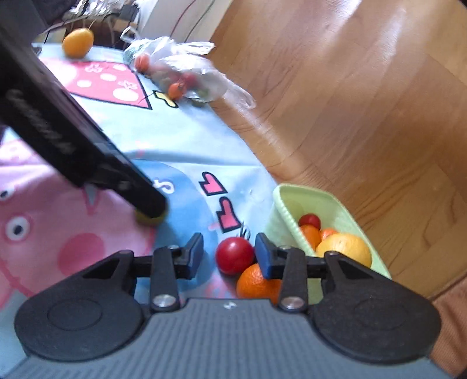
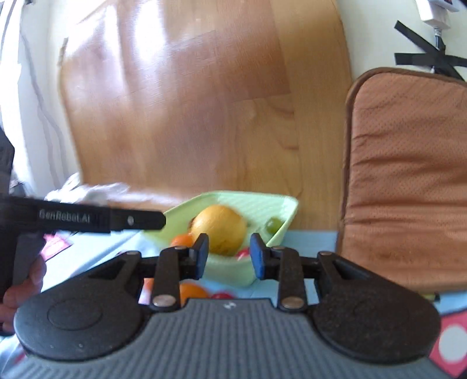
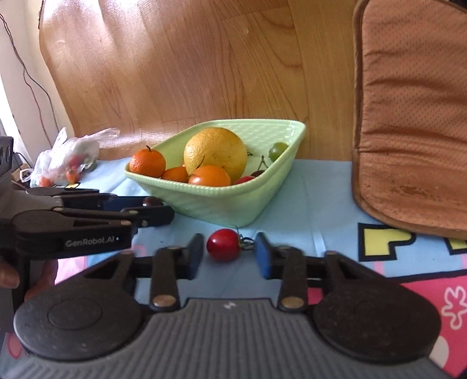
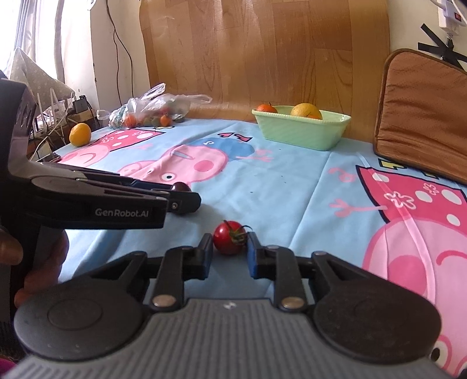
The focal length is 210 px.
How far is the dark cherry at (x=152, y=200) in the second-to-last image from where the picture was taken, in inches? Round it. 8 inches
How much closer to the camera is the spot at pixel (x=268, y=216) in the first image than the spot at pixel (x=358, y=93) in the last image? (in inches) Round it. 6 inches
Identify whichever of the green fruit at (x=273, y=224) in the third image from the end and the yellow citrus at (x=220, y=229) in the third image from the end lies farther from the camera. The green fruit
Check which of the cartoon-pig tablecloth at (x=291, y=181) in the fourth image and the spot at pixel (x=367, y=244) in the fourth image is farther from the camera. The cartoon-pig tablecloth at (x=291, y=181) in the fourth image
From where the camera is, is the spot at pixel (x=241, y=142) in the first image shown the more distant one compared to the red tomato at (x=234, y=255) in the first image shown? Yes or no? Yes
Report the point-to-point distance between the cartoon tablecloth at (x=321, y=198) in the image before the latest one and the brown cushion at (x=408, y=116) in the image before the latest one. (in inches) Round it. 6 inches
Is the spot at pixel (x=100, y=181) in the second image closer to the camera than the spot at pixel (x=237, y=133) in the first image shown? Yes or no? No
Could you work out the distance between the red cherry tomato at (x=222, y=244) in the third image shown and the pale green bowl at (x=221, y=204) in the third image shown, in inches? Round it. 1 inch
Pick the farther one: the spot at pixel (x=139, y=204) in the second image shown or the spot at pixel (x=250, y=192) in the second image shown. The spot at pixel (x=139, y=204) in the second image shown
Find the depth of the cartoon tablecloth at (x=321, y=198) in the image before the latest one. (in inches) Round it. 8 inches
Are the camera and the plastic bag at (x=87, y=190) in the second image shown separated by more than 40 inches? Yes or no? No
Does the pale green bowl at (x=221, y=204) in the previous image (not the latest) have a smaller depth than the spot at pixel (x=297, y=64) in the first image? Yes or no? Yes
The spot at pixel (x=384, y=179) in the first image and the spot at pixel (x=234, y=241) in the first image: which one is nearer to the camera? The spot at pixel (x=234, y=241) in the first image
